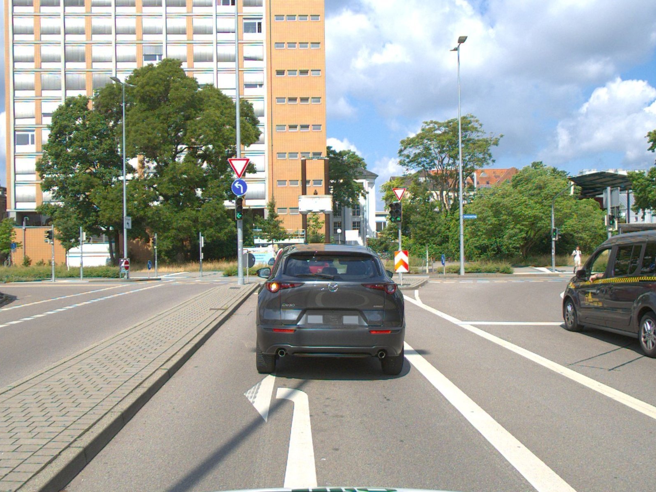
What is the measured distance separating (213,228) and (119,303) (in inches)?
1803

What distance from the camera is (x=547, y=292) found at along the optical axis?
22864 millimetres

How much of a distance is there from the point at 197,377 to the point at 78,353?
2642mm

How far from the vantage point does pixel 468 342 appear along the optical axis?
35.5 ft

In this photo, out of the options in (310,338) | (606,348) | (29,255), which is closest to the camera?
(310,338)

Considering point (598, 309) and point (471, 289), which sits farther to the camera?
point (471, 289)

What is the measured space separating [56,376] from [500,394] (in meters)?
4.76

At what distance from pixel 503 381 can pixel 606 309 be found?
442cm

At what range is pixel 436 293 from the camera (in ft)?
72.8

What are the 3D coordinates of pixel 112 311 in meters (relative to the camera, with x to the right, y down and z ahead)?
(-5.25, 1.53, 15.99)

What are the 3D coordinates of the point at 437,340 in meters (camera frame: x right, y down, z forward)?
(1.83, 1.51, 11.11)

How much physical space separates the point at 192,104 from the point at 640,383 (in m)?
60.1

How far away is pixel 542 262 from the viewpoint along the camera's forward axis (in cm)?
5711

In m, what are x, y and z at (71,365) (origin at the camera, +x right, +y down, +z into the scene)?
(-3.02, 1.34, 7.70)

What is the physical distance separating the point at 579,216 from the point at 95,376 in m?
58.2

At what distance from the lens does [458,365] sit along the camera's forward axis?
879cm

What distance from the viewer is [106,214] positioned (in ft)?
193

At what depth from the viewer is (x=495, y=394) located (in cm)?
706

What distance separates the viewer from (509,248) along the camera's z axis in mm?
66492

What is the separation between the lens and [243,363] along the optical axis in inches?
340

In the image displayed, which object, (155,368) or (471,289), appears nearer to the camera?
(155,368)

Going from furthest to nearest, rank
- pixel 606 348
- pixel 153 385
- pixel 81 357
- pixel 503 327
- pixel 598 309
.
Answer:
1. pixel 503 327
2. pixel 598 309
3. pixel 606 348
4. pixel 81 357
5. pixel 153 385

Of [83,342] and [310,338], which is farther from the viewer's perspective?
[83,342]
